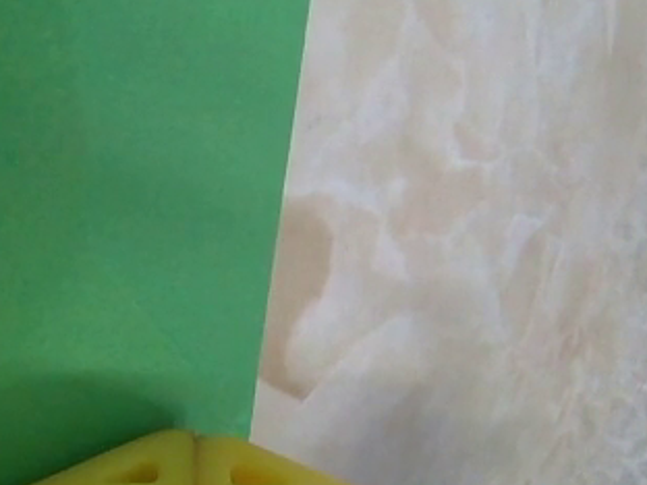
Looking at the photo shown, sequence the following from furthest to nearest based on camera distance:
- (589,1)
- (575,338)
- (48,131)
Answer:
(575,338), (589,1), (48,131)

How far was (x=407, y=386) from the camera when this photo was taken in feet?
0.499

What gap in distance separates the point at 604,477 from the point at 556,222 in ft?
0.502

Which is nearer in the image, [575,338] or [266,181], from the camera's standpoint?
[266,181]

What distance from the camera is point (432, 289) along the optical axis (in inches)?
5.98

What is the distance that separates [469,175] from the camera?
0.154 meters

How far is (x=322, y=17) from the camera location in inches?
4.08

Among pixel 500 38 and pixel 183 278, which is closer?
pixel 183 278

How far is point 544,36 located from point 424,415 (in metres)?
0.079

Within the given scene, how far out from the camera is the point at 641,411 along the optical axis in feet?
1.158

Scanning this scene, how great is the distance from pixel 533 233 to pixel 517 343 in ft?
0.086

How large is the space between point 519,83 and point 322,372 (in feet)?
0.247

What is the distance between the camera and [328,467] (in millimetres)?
133

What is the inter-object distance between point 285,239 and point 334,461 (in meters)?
0.045

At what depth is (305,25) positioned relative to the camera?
3.91 inches

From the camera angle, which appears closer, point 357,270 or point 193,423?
point 193,423

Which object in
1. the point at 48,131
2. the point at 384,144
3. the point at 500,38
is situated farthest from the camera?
the point at 500,38

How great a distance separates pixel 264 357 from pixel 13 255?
0.047m

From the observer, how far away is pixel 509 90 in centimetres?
16.1

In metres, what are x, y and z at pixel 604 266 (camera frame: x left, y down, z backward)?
(-0.080, 0.006, -0.252)

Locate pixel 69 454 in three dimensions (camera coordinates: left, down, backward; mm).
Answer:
(26, 22, -82)

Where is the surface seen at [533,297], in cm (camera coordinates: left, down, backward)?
(-4.8, 1.2, -20.3)

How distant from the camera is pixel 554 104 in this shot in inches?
7.28
